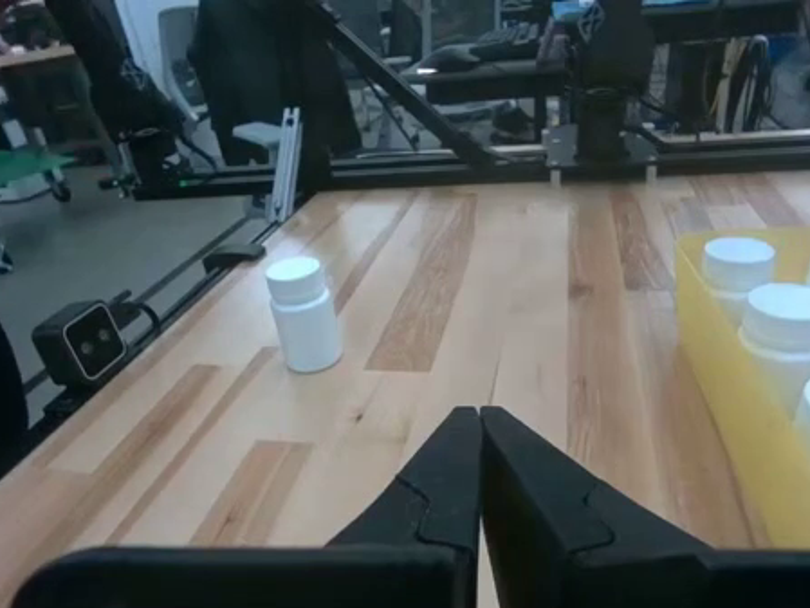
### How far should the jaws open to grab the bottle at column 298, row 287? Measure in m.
About 0.039 metres.

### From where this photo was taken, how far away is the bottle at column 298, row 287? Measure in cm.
About 36.9 centimetres.

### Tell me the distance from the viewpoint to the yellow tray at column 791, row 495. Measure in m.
About 0.218 metres.

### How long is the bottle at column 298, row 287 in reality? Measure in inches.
About 3.0 inches.

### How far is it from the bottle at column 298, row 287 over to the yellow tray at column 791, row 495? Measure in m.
About 0.279 metres.

